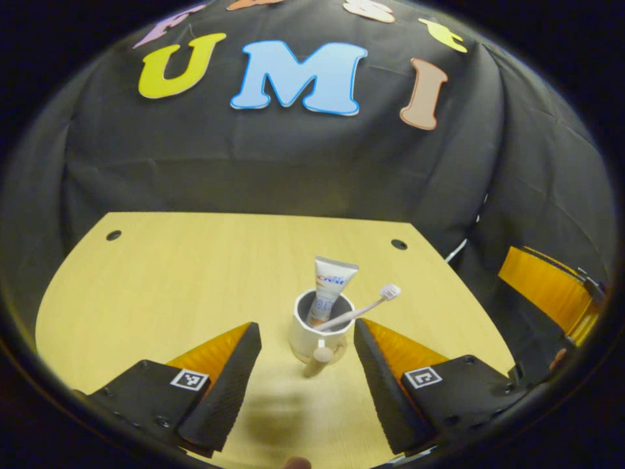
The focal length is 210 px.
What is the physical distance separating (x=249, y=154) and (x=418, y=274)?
2.153 ft

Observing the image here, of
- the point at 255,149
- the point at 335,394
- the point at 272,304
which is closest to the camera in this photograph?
the point at 335,394

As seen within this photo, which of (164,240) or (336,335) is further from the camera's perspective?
(164,240)

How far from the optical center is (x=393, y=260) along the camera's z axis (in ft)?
1.922

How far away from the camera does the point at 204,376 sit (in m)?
0.062

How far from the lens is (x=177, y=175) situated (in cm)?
57.7

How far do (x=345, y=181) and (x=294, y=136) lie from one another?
0.233 meters

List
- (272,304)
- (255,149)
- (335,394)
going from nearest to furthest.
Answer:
(335,394) → (272,304) → (255,149)

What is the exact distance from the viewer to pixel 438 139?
0.515 meters

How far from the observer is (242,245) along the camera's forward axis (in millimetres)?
540

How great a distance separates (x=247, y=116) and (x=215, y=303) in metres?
0.584

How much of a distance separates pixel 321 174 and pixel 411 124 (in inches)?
14.35

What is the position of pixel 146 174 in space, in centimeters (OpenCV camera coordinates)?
(-59.3, -25.1, 54.3)

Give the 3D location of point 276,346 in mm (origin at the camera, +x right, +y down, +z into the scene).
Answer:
(-60, 216, 302)

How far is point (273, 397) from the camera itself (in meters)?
0.215

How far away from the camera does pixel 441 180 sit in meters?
0.600

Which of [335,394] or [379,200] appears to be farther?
[379,200]

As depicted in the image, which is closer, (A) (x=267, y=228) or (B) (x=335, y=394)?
(B) (x=335, y=394)

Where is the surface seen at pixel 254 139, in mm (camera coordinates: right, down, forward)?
(-176, -334, 561)

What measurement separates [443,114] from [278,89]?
0.515m

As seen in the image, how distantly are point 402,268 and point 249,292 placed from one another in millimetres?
426

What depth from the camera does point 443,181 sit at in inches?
23.54

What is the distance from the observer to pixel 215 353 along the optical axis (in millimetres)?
88
